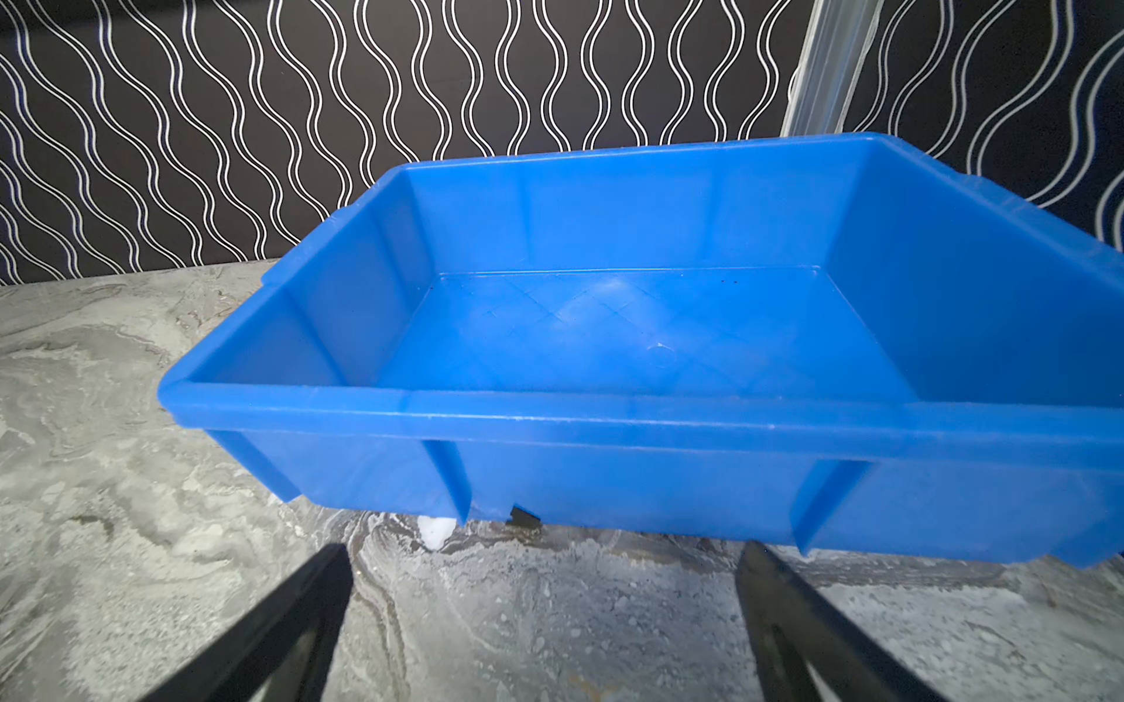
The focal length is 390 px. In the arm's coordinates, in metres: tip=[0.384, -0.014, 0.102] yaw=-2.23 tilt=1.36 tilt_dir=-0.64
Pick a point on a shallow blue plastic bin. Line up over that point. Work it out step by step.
Shallow blue plastic bin: pixel (798, 342)
Spot straight below the gripper: (561, 679)
Error right in the image ≈ 0.167 m
Error up in the image ≈ 0.160 m
Image right, in the arm's axes = (cos(yaw), sin(yaw)) = (cos(-2.23), sin(-2.23)) = (-0.612, -0.790)
Image up, in the arm's axes = (-sin(yaw), cos(yaw)) = (0.790, -0.612)
Move = error right × image right + error up × image up = 0.167 × (-0.612, -0.790) + 0.160 × (0.790, -0.612) = (0.024, -0.230) m
New position = tip + move = (0.384, -0.014) + (0.024, -0.230) = (0.408, -0.244) m
Distance to move = √(0.024² + (-0.230)²) = 0.231 m
Lined up already (within 0.02 m)? 0.231 ≥ 0.02, so no
